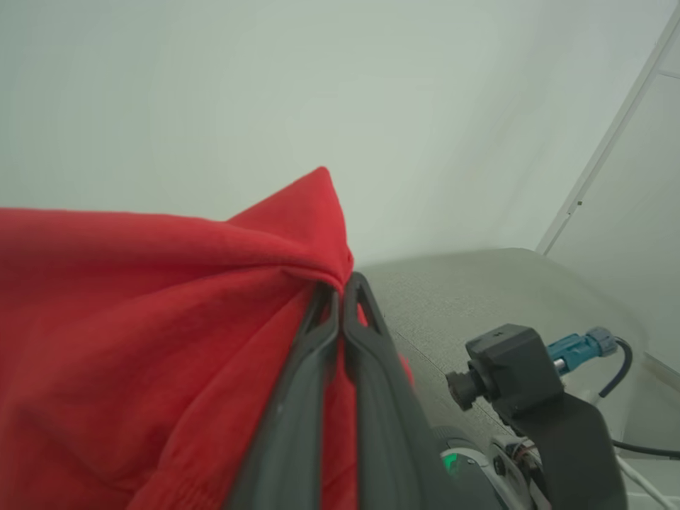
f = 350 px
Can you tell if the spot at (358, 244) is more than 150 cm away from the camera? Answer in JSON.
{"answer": false}
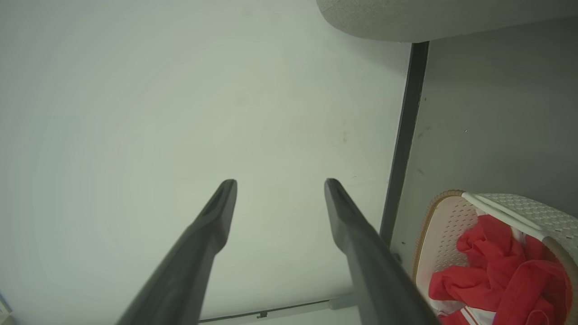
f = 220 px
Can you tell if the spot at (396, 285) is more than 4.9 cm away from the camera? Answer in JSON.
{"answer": true}
